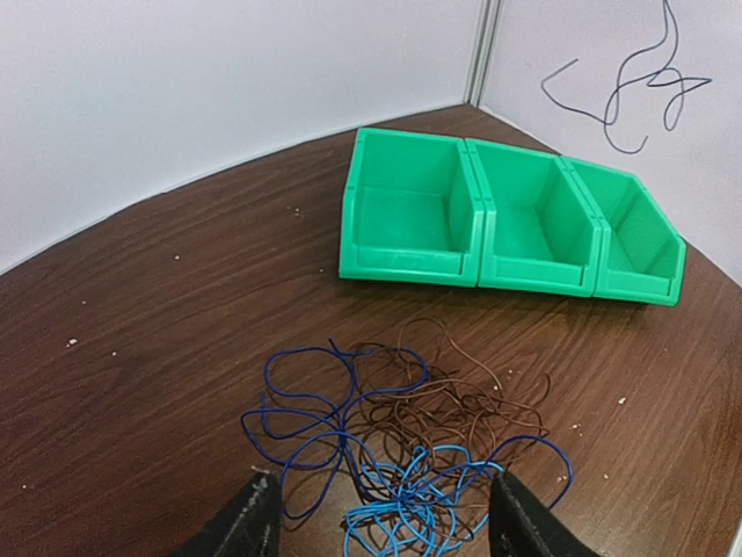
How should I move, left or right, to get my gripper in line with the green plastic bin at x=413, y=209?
Right
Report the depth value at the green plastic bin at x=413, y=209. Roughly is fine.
Approximately 44 centimetres
